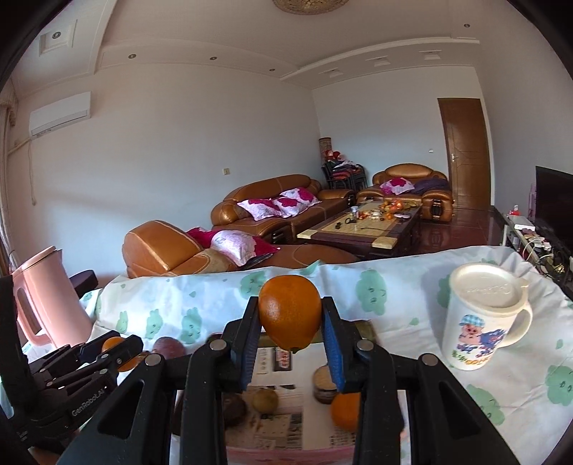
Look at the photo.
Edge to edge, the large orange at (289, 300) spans 3 centimeters.
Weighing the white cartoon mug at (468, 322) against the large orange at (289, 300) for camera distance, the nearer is the large orange.
